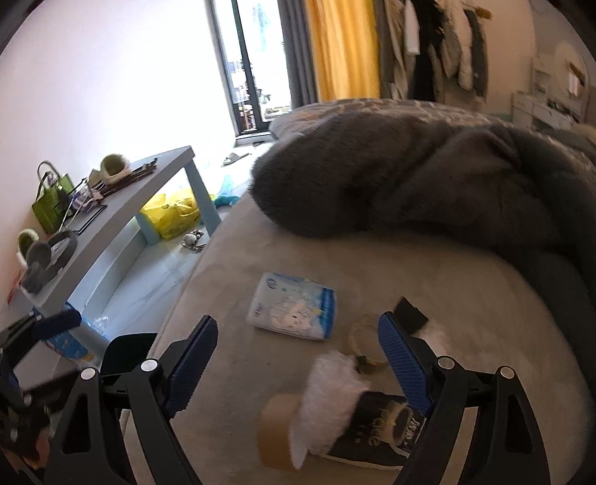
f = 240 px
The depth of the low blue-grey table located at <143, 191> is 0.559 m.
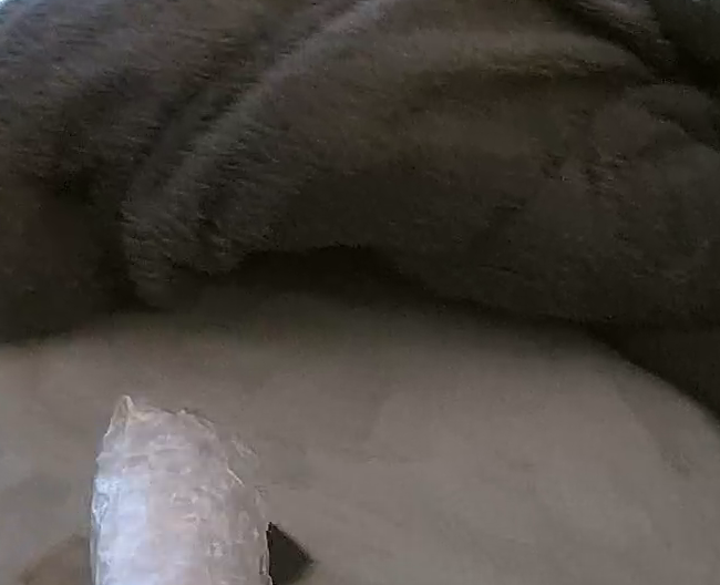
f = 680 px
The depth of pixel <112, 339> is 0.270 m.
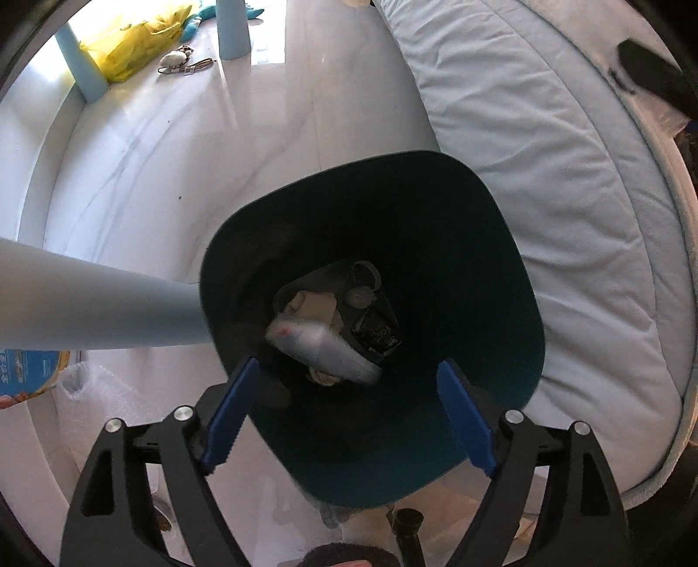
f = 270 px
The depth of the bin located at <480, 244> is 0.222 m.
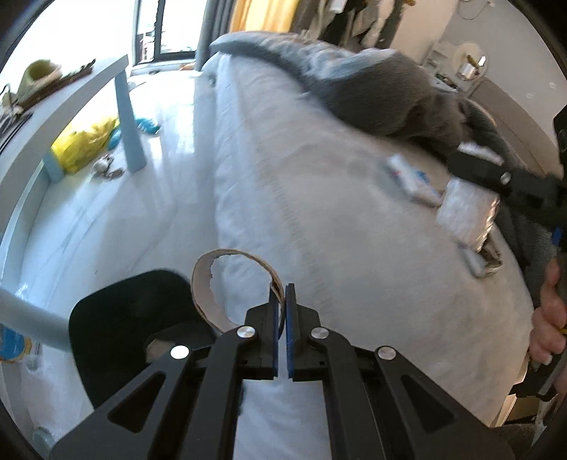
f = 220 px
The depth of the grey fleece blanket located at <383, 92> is 0.203 m.
